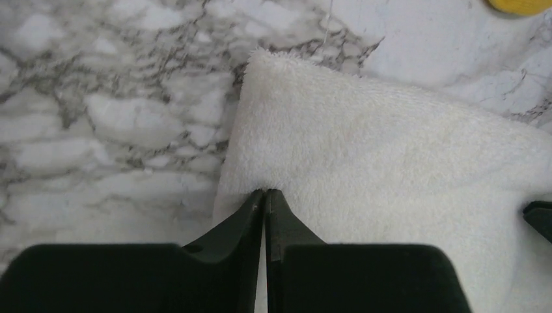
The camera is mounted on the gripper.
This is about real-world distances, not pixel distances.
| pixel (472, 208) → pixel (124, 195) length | 0.22 m. |
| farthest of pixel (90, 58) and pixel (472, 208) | Pixel (472, 208). |
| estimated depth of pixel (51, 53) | 0.11 m. |
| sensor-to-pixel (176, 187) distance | 0.14 m. |
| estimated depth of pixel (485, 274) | 0.22 m. |
